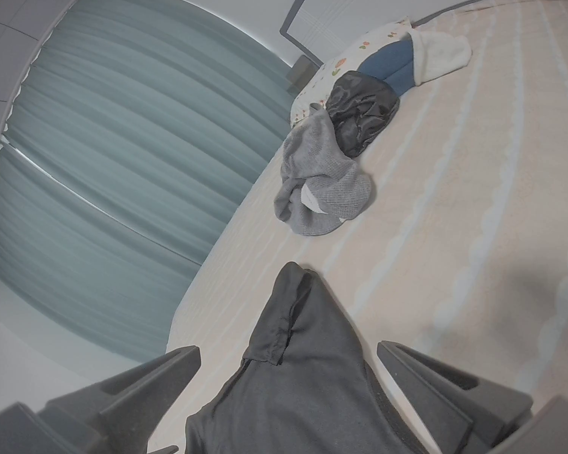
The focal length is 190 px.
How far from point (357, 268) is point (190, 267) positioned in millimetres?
1606

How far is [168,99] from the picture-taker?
3.697 feet

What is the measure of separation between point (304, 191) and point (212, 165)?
123.5cm

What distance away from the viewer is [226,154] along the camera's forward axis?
1.367 m

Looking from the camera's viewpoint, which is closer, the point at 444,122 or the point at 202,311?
the point at 444,122

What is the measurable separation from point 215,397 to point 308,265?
0.946 feet

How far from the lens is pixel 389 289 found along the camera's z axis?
6.34 inches

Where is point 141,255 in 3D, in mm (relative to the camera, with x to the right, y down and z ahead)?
(-1173, 205, 1373)

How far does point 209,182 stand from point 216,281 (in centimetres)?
94.1

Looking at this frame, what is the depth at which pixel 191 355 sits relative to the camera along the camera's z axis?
75mm

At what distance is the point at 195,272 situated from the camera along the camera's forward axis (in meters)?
1.547

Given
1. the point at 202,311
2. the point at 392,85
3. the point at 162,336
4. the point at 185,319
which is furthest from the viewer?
the point at 162,336

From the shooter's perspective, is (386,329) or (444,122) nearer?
(386,329)

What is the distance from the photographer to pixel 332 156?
0.259 metres

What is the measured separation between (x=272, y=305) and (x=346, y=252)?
0.388 feet

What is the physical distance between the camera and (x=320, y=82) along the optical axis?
2.201 feet

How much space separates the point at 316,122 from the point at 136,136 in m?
1.463

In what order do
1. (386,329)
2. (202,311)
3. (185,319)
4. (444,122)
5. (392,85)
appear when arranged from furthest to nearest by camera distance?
1. (185,319)
2. (202,311)
3. (392,85)
4. (444,122)
5. (386,329)

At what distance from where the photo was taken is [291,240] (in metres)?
0.370

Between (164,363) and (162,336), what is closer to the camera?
(164,363)

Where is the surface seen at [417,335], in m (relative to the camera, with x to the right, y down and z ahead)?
(0.104, 0.081, 0.118)

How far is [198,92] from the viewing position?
1.178 metres

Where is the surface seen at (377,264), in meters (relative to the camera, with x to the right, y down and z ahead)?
(0.098, 0.038, 0.188)
